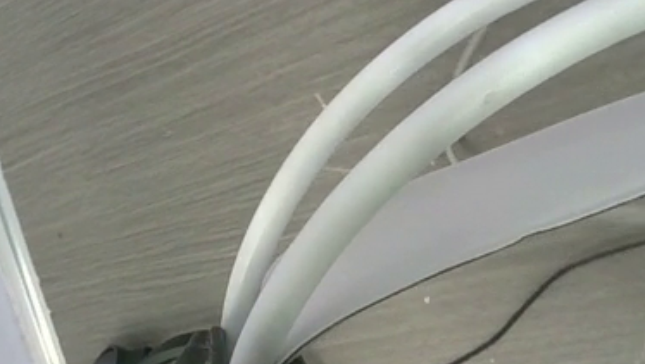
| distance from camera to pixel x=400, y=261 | 4.4 inches. |
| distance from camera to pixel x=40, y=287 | 20.0 inches. |
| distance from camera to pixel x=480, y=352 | 15.5 inches. |
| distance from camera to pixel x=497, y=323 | 15.3 inches. |
